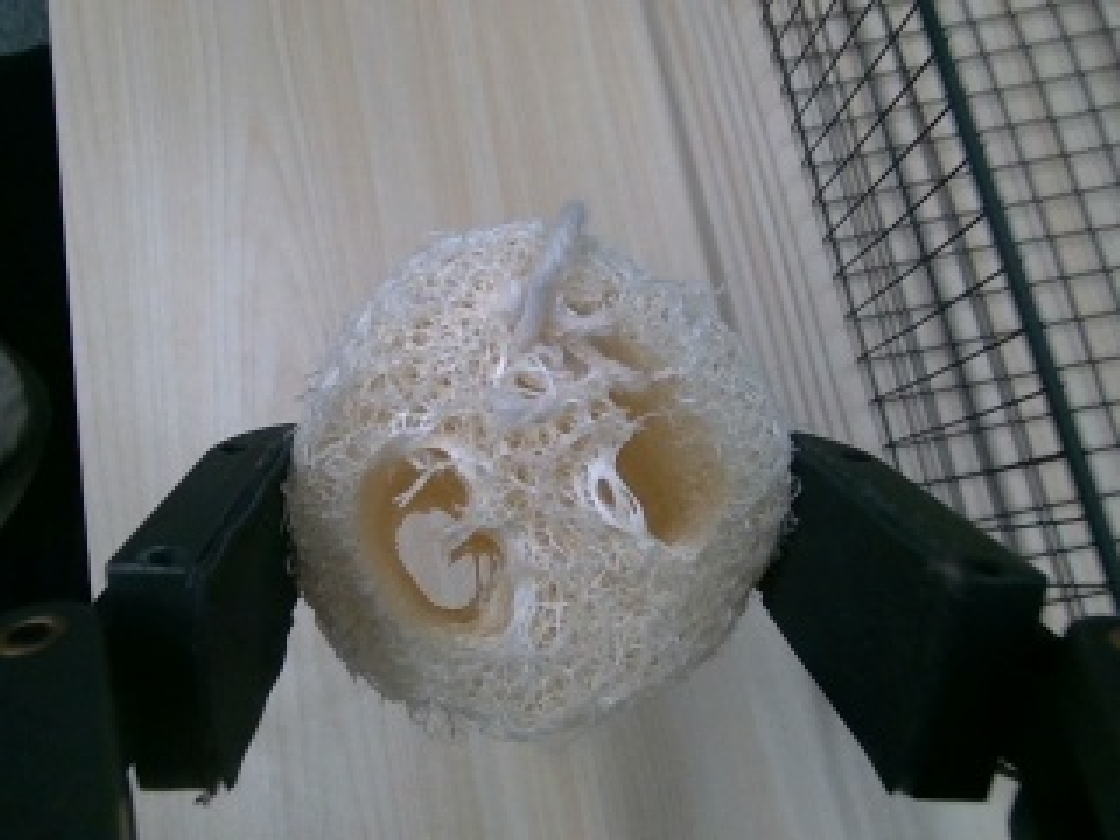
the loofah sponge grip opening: 5.1 centimetres.
